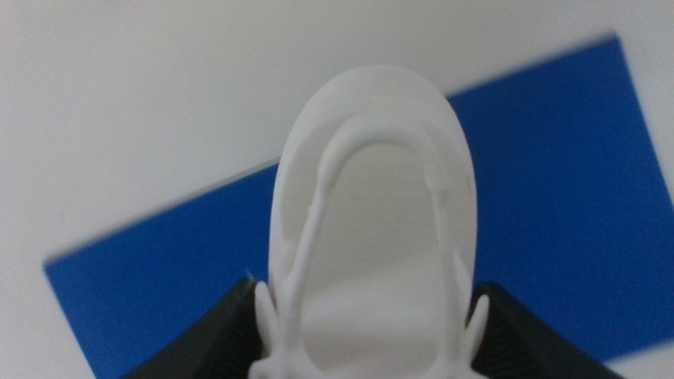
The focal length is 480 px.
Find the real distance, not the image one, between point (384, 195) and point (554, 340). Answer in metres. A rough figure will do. The segment joining point (384, 195) and point (554, 340) has a length of 0.07 metres.
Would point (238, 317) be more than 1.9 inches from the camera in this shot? yes
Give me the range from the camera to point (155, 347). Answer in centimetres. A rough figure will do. Relative to the camera, point (155, 347) sits at a depth of 18 centimetres.
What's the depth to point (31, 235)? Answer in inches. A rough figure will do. Point (31, 235) appears at a camera distance of 7 inches.
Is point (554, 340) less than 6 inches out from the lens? yes
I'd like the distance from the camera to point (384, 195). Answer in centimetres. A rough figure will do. In camera coordinates, point (384, 195) has a depth of 14 centimetres.
